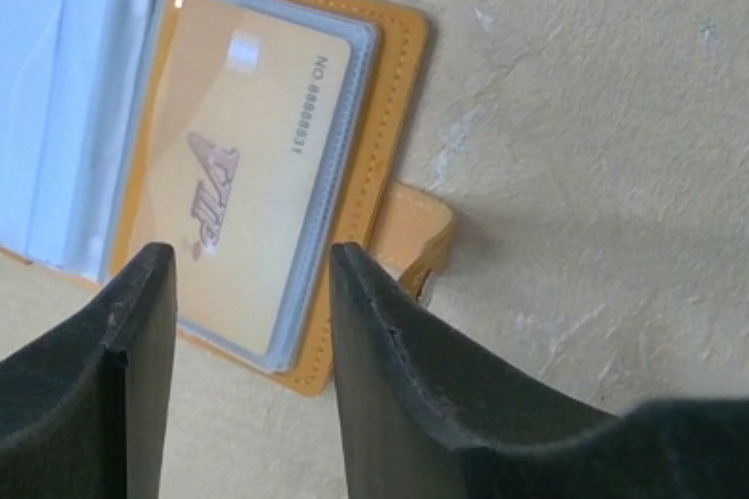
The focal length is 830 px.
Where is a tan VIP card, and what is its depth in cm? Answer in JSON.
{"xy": [241, 104], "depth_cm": 21.6}
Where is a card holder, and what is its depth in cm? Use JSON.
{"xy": [74, 127], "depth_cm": 23.8}
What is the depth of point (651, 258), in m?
0.181
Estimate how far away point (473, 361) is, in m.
0.090
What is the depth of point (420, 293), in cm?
20.6
